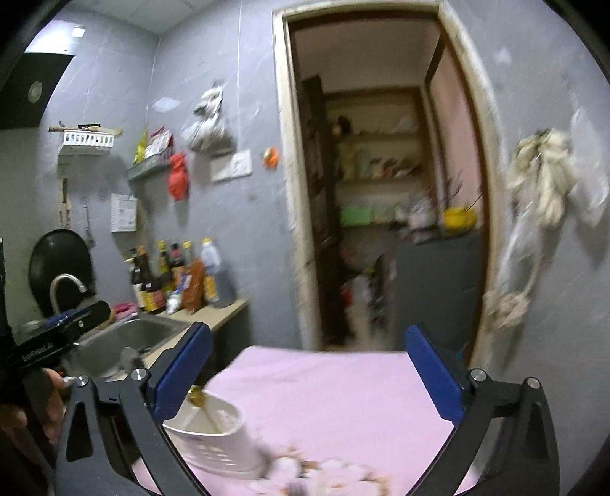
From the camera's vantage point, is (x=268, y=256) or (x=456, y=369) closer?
(x=456, y=369)

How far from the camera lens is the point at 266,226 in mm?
798

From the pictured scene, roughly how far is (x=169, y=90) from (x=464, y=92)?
131.3 cm

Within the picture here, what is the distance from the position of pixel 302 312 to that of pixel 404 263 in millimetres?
550

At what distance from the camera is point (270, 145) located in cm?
73.0

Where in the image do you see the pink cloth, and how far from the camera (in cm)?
[324, 385], 39.6 cm

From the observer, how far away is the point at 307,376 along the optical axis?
42.3 centimetres

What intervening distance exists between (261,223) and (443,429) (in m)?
0.772

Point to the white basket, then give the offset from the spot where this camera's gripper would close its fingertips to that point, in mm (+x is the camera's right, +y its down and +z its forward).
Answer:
(214, 439), offset (-100, 158, 51)

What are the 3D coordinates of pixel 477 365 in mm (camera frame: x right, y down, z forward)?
(714, 450, 708)

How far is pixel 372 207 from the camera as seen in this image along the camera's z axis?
1962 millimetres

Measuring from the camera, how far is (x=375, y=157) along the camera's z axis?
1854mm

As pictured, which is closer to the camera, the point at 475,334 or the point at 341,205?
the point at 475,334

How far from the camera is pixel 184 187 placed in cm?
80.9

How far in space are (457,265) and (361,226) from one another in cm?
104.1

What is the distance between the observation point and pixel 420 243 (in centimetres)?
101.7

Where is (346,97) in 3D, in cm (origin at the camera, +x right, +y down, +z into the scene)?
(35.3, -140.4, 168.9)

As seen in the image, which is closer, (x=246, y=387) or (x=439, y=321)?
(x=246, y=387)

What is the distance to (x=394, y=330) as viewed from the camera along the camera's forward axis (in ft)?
3.834
